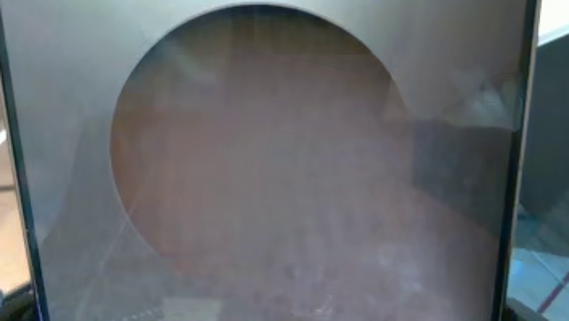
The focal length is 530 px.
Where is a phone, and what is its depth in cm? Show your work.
Location: (261, 2)
Opposite edges: (10, 137), (521, 137)
Size in pixels = 521 - 10 = 511 px
Physical size ~ 8.3 cm
Distance = focal length * physical size / size in pixels = 530 * 8.3 / 511 = 8.6 cm
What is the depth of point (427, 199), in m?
0.09
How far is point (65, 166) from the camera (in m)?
0.09
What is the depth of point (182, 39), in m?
0.08
